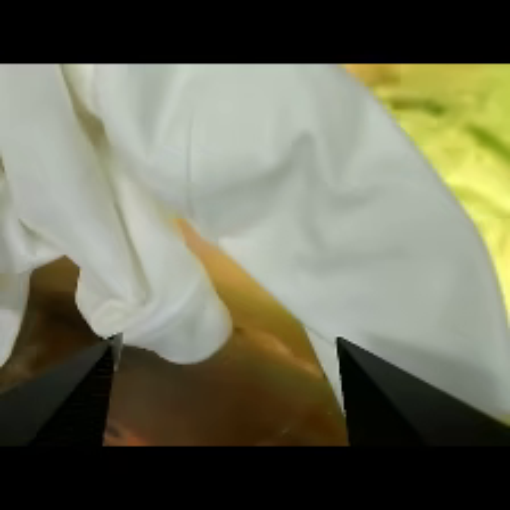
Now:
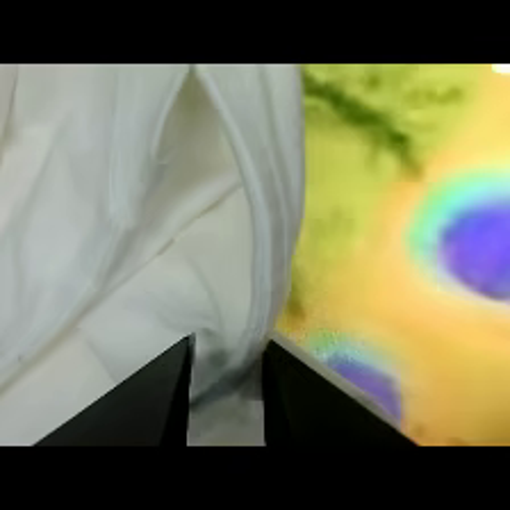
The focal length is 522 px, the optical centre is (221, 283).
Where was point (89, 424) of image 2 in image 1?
on the gripper
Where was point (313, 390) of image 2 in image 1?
on the gripper
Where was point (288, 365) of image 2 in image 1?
on the gripper
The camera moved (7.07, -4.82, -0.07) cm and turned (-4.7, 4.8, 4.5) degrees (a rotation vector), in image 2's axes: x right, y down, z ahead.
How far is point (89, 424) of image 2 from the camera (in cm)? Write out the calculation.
In image 1: it moves with the camera, so can't triangulate
Depth ≈ 12.7 cm
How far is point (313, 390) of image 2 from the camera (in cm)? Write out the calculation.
In image 1: it moves with the camera, so can't triangulate
Depth ≈ 14.9 cm
